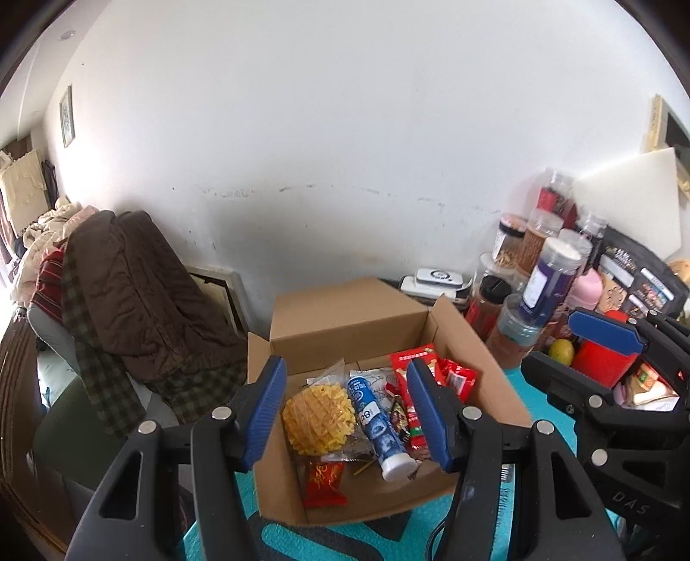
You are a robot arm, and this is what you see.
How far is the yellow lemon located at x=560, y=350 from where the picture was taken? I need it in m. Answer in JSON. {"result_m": 0.343}
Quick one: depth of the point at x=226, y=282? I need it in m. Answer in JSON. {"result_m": 0.808}
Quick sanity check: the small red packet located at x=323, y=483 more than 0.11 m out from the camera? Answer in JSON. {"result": true}
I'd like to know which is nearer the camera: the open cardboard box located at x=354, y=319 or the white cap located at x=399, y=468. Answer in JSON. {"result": "white cap"}
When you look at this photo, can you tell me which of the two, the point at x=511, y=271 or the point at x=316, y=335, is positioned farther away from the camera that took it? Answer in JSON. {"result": "point at x=511, y=271"}
